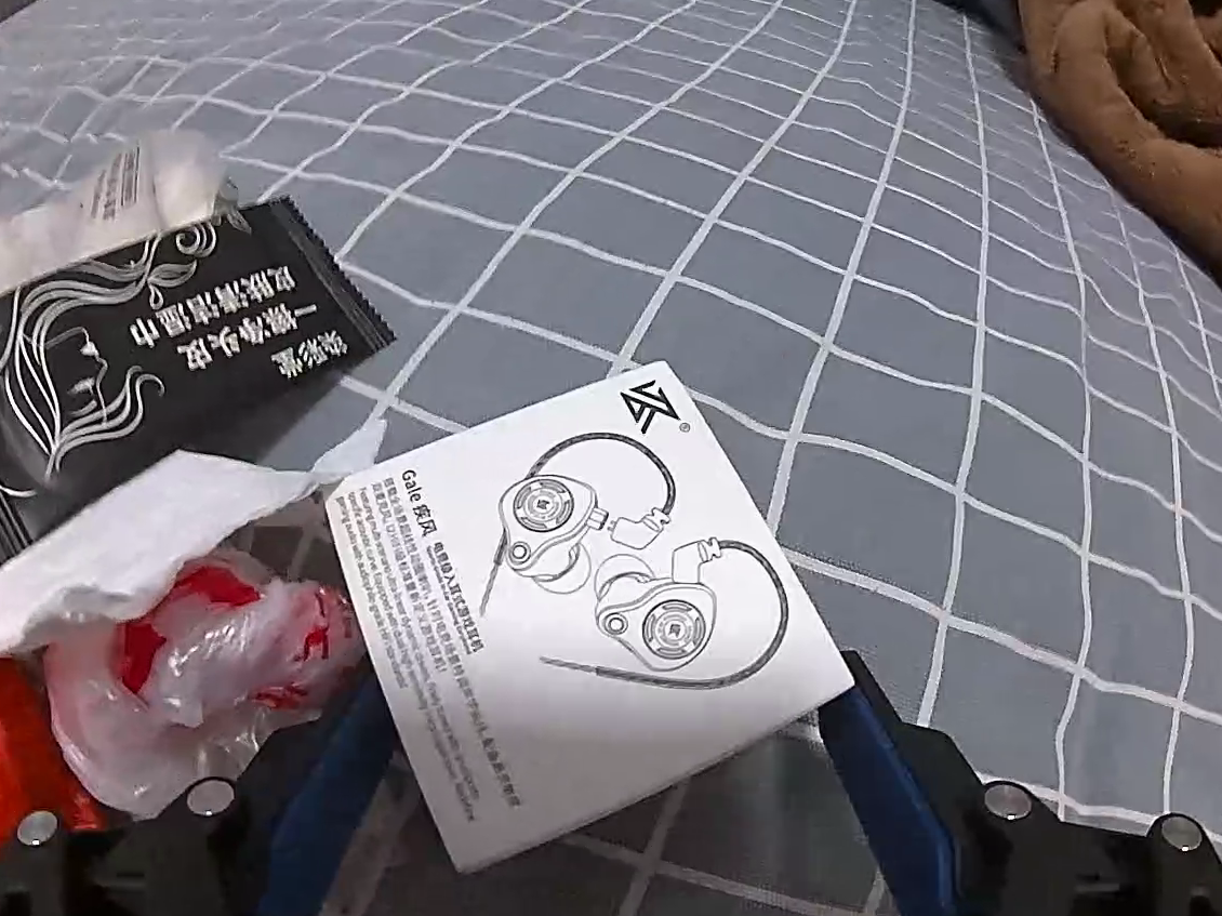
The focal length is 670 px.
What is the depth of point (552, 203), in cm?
20.6
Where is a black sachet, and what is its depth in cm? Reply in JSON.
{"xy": [135, 396], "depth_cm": 11.5}
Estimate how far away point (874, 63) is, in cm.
32.9
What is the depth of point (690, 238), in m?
0.204
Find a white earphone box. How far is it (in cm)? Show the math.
Position in the image: (588, 602)
Edge pixels: (383, 688), (763, 520)
Apparent span = √((763 − 383)² + (688 − 520)²) = 415 px
True span ≈ 6.8 cm
Distance = focal length × true span / apparent span = 670 × 6.8 / 415 = 11.0 cm
